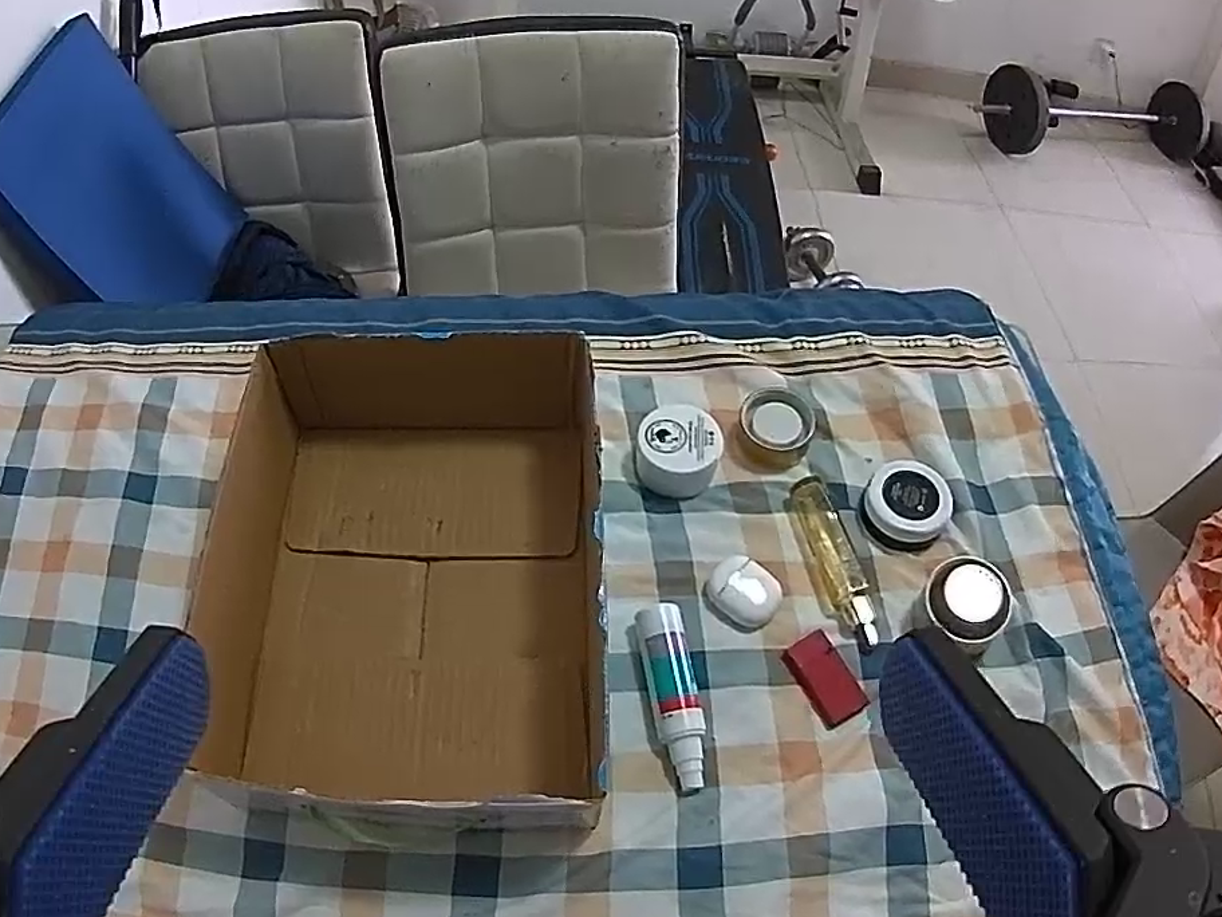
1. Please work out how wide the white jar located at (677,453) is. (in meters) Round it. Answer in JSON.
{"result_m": 0.07}
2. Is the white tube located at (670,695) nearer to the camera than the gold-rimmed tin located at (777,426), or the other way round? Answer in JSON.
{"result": "white tube"}
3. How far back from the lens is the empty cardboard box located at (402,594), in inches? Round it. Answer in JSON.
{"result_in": 24}
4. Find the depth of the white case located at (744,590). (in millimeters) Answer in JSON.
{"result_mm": 600}
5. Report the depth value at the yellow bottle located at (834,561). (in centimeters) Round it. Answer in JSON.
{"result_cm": 62}
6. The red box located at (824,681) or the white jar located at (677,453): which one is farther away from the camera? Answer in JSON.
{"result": "white jar"}
